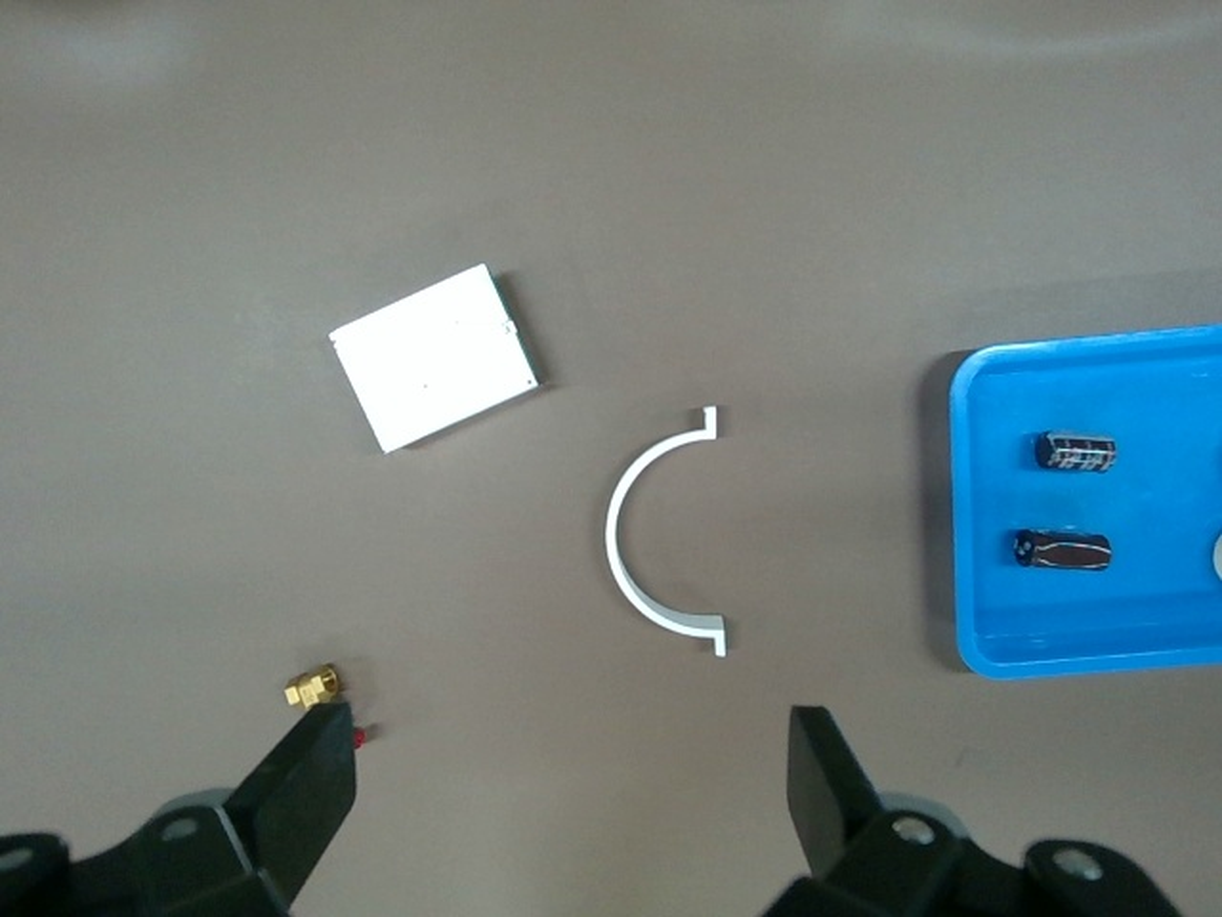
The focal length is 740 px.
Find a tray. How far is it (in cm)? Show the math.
Pixel: (1142, 390)
Endpoints: (1084, 338), (1094, 671)
Apparent size = sqrt((1094 - 1084)^2 + (671 - 338)^2) = 333 px
Real size: about 26.1 cm
Depth = focal length * real size / apparent size = 740 * 26.1 / 333 = 58.0 cm
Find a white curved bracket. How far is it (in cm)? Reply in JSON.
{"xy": [697, 625], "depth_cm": 59.6}
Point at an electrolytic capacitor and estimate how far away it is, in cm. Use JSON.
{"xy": [1058, 449], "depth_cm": 56.0}
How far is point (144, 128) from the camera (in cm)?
57.3
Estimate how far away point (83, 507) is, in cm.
61.4
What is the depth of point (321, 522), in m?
0.61
